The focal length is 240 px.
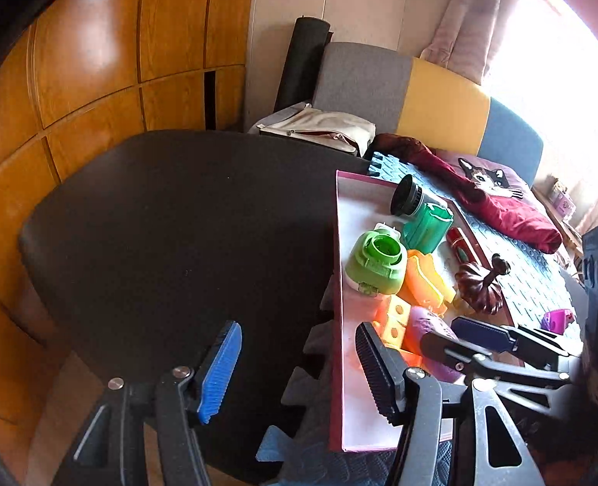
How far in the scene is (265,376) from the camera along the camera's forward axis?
15.0 cm

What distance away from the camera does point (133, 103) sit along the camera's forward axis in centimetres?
56.6

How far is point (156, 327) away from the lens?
0.553 ft

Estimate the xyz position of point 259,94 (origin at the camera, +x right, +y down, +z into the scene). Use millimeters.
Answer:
(-230, -893, 1207)

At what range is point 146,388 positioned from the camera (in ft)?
0.200

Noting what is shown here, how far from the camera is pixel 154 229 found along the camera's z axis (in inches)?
10.25

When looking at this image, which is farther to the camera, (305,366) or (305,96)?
(305,96)

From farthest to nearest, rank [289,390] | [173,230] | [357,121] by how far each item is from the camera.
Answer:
1. [357,121]
2. [173,230]
3. [289,390]

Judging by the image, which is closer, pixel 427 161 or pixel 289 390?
pixel 289 390

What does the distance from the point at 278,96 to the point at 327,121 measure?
518 mm

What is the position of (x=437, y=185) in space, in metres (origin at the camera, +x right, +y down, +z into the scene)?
(0.278, -0.122, 0.410)

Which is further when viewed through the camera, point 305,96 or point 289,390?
point 305,96

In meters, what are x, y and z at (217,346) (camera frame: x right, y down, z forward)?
(-0.035, 0.043, 0.089)

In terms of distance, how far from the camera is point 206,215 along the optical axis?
28.5 cm

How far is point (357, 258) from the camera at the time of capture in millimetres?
185

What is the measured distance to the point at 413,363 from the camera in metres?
0.136

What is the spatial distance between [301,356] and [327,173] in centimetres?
30.9

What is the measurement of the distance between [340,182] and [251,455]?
307 millimetres

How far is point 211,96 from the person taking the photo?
0.930m

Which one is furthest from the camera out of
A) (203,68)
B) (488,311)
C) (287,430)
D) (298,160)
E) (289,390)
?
(203,68)

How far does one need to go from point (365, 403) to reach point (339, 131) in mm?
583

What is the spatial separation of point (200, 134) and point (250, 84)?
0.939 metres

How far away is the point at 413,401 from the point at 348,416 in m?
0.090
